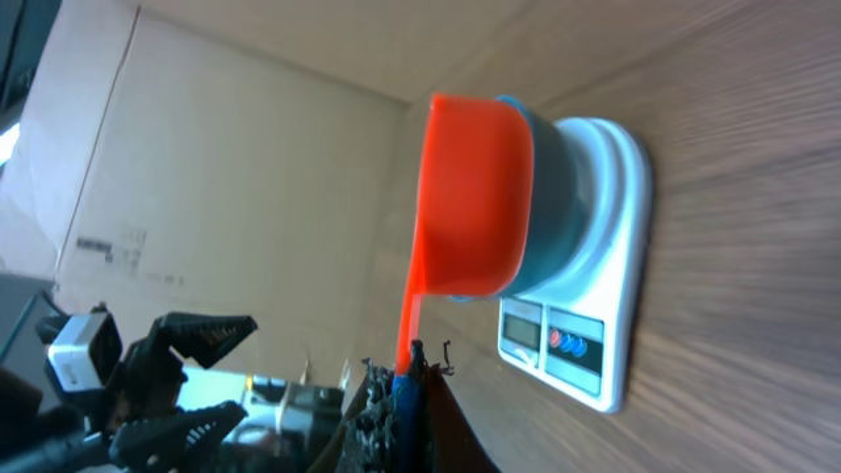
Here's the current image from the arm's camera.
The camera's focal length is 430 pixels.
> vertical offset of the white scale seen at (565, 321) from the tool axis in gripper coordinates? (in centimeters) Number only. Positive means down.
12.9
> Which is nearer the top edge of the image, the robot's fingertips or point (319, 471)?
the robot's fingertips
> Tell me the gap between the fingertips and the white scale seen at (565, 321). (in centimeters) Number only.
26.7
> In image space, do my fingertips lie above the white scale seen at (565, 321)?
no
